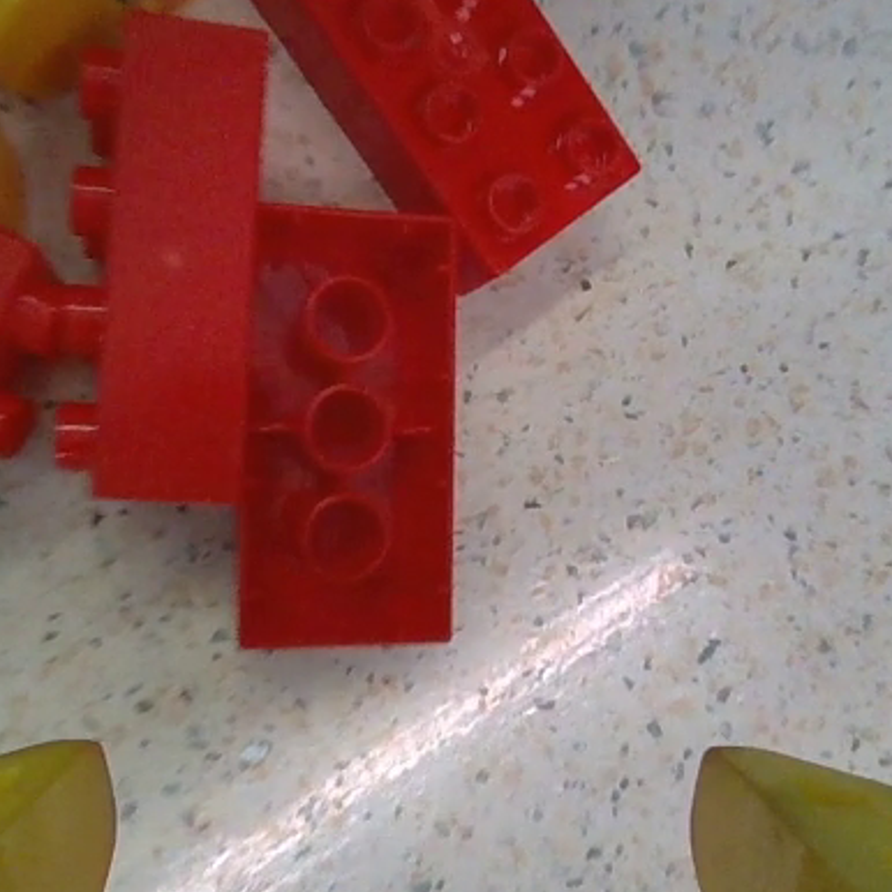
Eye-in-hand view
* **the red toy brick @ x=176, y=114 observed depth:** 11.7 centimeters
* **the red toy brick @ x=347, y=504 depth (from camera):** 13.3 centimeters
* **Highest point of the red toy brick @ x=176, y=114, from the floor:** 3.1 centimeters
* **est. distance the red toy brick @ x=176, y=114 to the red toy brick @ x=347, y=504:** 5.8 centimeters
